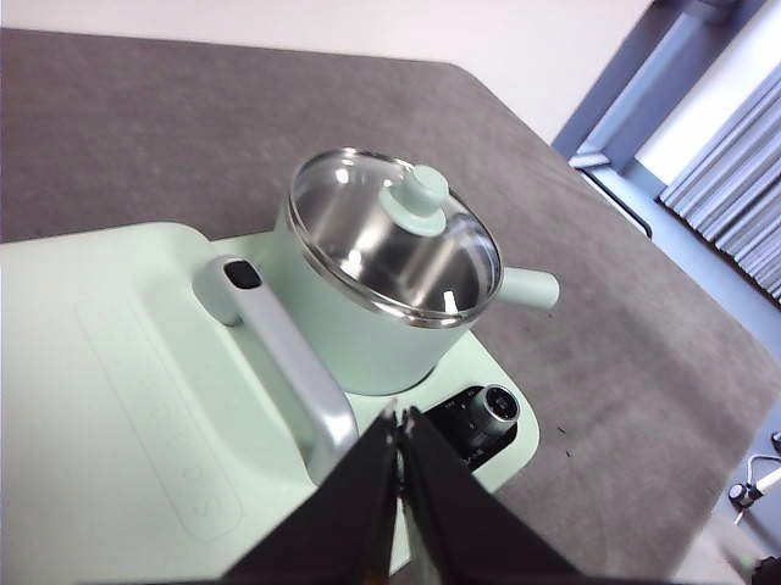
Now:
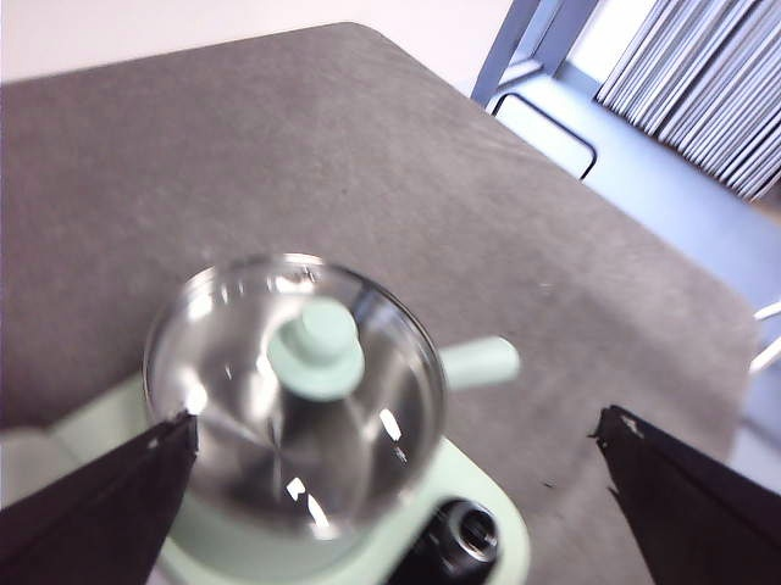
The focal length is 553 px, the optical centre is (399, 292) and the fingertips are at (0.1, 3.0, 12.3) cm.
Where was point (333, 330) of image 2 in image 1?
[434, 186]
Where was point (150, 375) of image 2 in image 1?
[296, 194]
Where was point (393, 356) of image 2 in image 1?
[463, 245]
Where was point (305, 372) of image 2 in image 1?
[405, 211]
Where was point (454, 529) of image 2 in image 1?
[482, 397]
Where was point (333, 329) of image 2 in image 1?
[434, 185]
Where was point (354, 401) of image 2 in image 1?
[429, 260]
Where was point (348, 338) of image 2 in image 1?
[442, 195]
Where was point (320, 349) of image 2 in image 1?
[421, 194]
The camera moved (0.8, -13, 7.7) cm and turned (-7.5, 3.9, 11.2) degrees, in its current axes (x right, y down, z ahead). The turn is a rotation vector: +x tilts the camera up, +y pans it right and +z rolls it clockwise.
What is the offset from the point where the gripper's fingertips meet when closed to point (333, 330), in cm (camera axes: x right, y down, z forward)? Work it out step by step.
Same point in image 1: (434, 186)
Lens distortion: small
Corrected for the turn = (434, 186) rotated by (7.5, -3.9, -11.2) degrees = (368, 108)
Parallax in y = 108 - 330 = -222 px
Pixels from centre = 108 - 292 = -184 px
Depth = (focal length × move down - pixels from centre × move ahead) / parallax = (553 × (-13) - (-184) × 7.7) / (-222) = (-7189 - (-1416.8)) / (-222) = -5772.2 / (-222) = 26.0 cm
Right of the camera = (x - centre x) × depth / focal length = (333 - 399) × 26.0 / 553 = -3.1 cm
Down from the camera = (y - centre y) × depth / focal length = (330 - 292) × 26.0 / 553 = 1.8 cm
Offset = (right, down, depth) - fingertips = (-3.1, 1.8, 26.0) - (0.1, 3.0, 12.3) = (-3.2, -1.2, 13.7) cm
Between the fingers? no
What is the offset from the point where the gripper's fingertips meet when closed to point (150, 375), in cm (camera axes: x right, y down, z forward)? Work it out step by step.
Same point in image 1: (296, 194)
Lens distortion: small
Corrected for the turn = (296, 194) rotated by (7.5, -3.9, -11.2) degrees = (228, 142)
Parallax in y = 142 - 375 = -233 px
Pixels from centre = 142 - 292 = -150 px
Depth = (focal length × move down - pixels from centre × move ahead) / parallax = (553 × (-13) - (-150) × 7.7) / (-233) = (-7189 - (-1155)) / (-233) = -6034 / (-233) = 25.9 cm
Right of the camera = (x - centre x) × depth / focal length = (150 - 399) × 25.9 / 553 = -11.7 cm
Down from the camera = (y - centre y) × depth / focal length = (375 - 292) × 25.9 / 553 = 3.9 cm
Offset = (right, down, depth) - fingertips = (-11.7, 3.9, 25.9) - (0.1, 3.0, 12.3) = (-11.8, 0.9, 13.6) cm
Between the fingers? no
